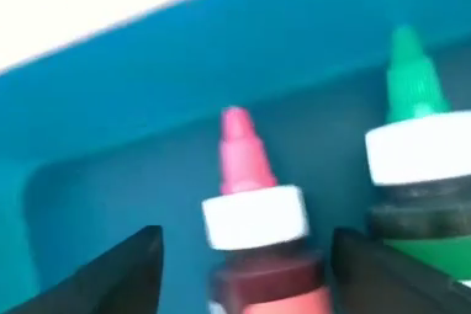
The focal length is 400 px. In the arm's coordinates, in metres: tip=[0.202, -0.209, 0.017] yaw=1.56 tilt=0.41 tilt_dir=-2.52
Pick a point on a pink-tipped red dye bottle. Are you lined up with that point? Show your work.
Pink-tipped red dye bottle: pixel (258, 257)
Going straight down, the gripper lands at: (246, 244)
Offset right in the image ≈ 0.005 m
Offset up in the image ≈ -0.002 m
Image right, in the arm's axes = (cos(yaw), sin(yaw)) = (cos(1.56), sin(1.56)) = (0.011, 1.000)
Image up, in the arm's axes = (-sin(yaw), cos(yaw)) = (-1.000, 0.011)
Move = offset right * image right + offset up * image up = 0.005 * (0.011, 1.000) + (-0.002) * (-1.000, 0.011) = (0.002, 0.005) m
New position = tip + move = (0.202, -0.209) + (0.002, 0.005) = (0.204, -0.204) m
Length of the move = sqrt(0.002^2 + 0.005^2) = 0.005 m
Lined up (within 0.02 m)? 0.005 < 0.02, so yes
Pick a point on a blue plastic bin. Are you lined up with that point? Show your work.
Blue plastic bin: pixel (95, 133)
Going straight down, the gripper lands at: (246, 244)
Offset right in the image ≈ -0.052 m
Offset up in the image ≈ 0.032 m
Image right, in the arm's axes = (cos(yaw), sin(yaw)) = (cos(1.56), sin(1.56)) = (0.011, 1.000)
Image up, in the arm's axes = (-sin(yaw), cos(yaw)) = (-1.000, 0.011)
Move = offset right * image right + offset up * image up = -0.052 * (0.011, 1.000) + 0.032 * (-1.000, 0.011) = (-0.033, -0.052) m
New position = tip + move = (0.202, -0.209) + (-0.033, -0.052) = (0.169, -0.261) m
Length of the move = sqrt((-0.033)^2 + (-0.052)^2) = 0.062 m
Lined up (within 0.02 m)? 0.062 >= 0.02, so no
